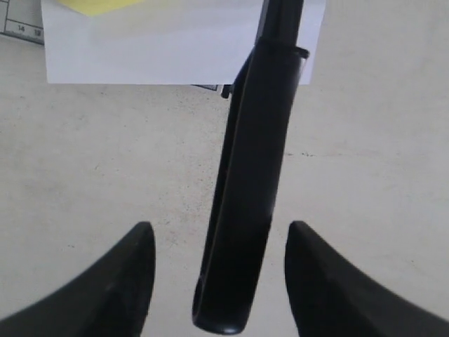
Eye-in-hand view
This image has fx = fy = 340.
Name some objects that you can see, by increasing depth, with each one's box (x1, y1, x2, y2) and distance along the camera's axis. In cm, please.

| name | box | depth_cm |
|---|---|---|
| black plastic handle | [193, 37, 306, 334] | 11.4 |
| white paper | [42, 0, 326, 84] | 23.1 |

